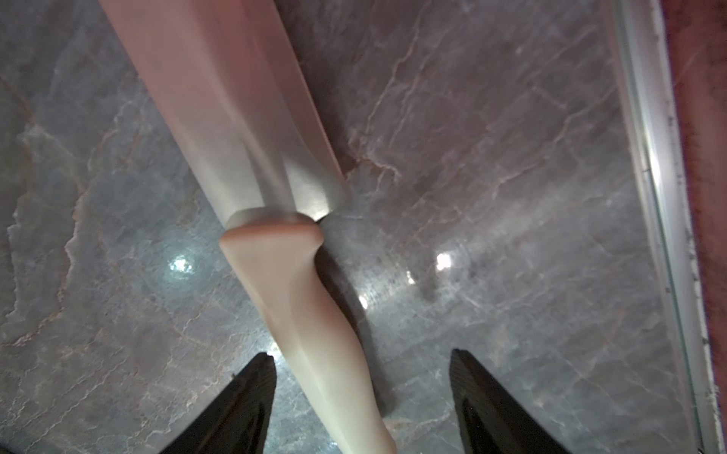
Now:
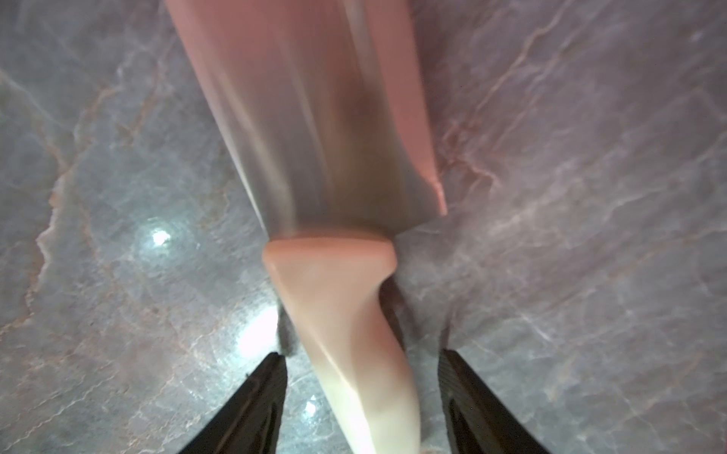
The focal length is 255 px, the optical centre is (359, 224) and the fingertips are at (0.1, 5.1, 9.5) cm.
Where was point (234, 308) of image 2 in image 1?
[213, 293]
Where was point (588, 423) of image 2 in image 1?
[540, 388]
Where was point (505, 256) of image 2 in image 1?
[420, 233]
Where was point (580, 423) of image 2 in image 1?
[532, 388]
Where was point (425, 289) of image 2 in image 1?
[361, 267]
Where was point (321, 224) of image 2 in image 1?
[260, 215]
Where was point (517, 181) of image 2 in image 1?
[413, 170]
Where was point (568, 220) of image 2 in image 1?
[463, 198]
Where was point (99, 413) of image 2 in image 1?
[116, 396]
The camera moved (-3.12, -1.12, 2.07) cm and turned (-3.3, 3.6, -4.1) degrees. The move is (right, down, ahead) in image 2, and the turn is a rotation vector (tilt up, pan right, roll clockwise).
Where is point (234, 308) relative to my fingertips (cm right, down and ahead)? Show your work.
Same point in image 1: (213, 293)
Lens distortion: small
With the camera's turn undone = (213, 293) rotated by (3.3, -3.6, 4.1) degrees = (189, 268)
Parallax in x = 189 - 234 = -45 px
Pixels from centre = 189 - 359 = -170 px
Depth = (focal length * move right - pixels from centre * move ahead) / parallax = (255 * (-3.12) - (-170) * 2.07) / (-45) = (-795.6 - (-351.9)) / (-45) = -443.7 / (-45) = 9.9 cm
Right of the camera ≈ -4.8 cm
Down from the camera ≈ 3.0 cm
From the fingertips = (right, down, depth) - fingertips = (-4.8, 3.0, 9.9) - (0.1, 5.1, 9.5) = (-4.9, -2.1, 0.4) cm
Between the fingers? maybe
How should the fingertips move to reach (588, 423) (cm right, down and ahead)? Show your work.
Same point in image 1: (540, 388)
Lens distortion: small
With the camera's turn undone = (540, 388) rotated by (3.3, -3.6, 4.1) degrees = (501, 373)
Parallax in x = 501 - 588 = -87 px
Pixels from centre = 501 - 359 = 142 px
Depth = (focal length * move right - pixels from centre * move ahead) / parallax = (255 * (-3.12) - 142 * 2.07) / (-87) = (-795.6 - 293.94) / (-87) = -1089.54 / (-87) = 12.5 cm
Right of the camera ≈ 11.3 cm
Down from the camera ≈ 9.2 cm
From the fingertips = (right, down, depth) - fingertips = (11.3, 9.2, 12.5) - (0.1, 5.1, 9.5) = (11.2, 4.1, 3.0) cm
Between the fingers? no
